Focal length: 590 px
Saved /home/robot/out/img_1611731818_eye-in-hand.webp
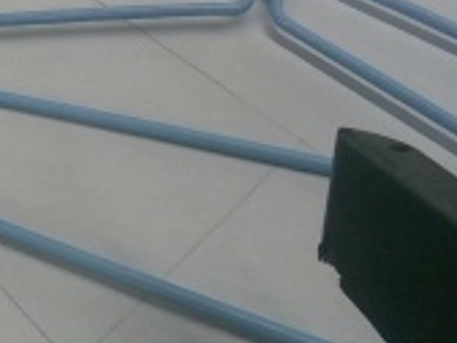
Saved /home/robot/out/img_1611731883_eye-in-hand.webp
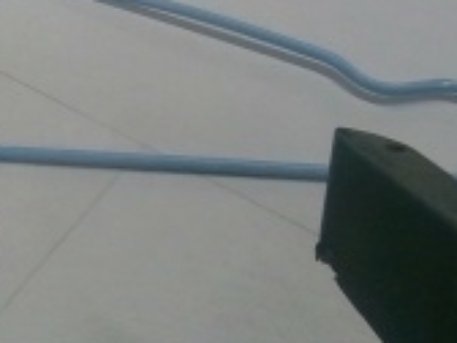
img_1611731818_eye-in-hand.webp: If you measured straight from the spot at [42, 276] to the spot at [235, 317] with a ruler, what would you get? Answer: roughly 0.051 m
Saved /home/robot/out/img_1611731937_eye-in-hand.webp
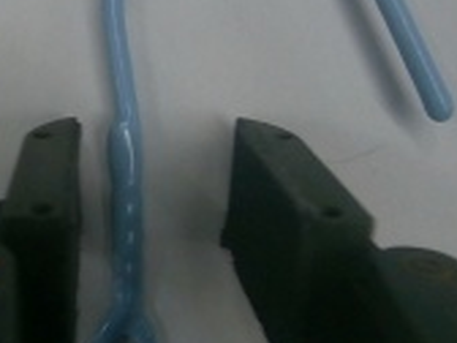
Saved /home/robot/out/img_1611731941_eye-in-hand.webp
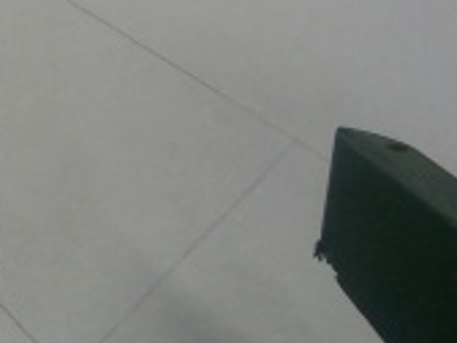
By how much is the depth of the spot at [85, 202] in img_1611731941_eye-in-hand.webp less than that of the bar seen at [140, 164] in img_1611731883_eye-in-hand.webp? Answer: 0.029 m
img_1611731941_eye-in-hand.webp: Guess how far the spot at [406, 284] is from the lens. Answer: roughly 0.087 m
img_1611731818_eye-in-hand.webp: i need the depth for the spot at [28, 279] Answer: roughly 0.153 m
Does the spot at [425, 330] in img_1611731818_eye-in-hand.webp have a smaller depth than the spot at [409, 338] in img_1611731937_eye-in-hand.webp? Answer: no
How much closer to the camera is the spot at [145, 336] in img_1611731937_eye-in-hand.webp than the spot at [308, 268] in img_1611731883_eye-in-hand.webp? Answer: 0.070 m
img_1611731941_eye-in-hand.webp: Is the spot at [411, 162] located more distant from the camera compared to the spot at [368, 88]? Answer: no
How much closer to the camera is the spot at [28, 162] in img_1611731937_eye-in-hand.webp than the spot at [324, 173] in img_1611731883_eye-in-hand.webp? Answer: 0.122 m
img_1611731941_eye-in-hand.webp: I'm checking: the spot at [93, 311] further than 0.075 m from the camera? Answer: yes
